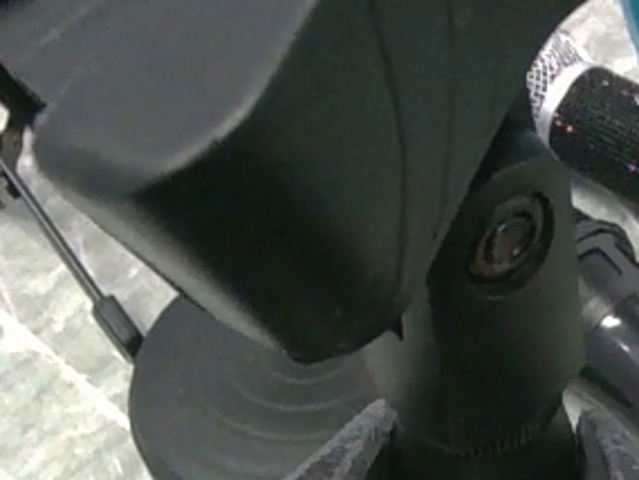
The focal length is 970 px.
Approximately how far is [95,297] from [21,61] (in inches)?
10.60

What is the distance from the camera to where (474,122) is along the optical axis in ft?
0.252

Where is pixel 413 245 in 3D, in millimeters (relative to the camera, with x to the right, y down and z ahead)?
(7, 0, 74)

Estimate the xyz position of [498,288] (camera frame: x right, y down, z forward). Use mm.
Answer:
(18, 5, 98)

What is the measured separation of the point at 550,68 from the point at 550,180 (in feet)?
0.866

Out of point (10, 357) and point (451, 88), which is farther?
point (10, 357)

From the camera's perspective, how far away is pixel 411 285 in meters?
0.076

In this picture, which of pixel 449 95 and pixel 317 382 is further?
pixel 317 382

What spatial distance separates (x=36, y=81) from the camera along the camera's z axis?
6.9cm

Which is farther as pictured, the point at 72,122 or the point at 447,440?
the point at 447,440

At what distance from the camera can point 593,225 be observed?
0.280m

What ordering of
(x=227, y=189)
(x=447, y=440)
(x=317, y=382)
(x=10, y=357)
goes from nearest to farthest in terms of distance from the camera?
(x=227, y=189), (x=447, y=440), (x=317, y=382), (x=10, y=357)

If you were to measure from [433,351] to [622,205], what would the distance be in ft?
0.885

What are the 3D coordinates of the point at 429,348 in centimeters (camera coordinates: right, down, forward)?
(1.2, 1.2, 10.4)

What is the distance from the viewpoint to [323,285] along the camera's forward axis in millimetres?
67

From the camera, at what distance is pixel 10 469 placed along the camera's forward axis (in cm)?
31.3

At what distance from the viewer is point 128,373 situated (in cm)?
33.3

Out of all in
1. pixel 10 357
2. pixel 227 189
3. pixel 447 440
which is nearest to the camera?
pixel 227 189

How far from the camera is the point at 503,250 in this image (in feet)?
0.317

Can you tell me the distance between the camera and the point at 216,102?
0.188 feet
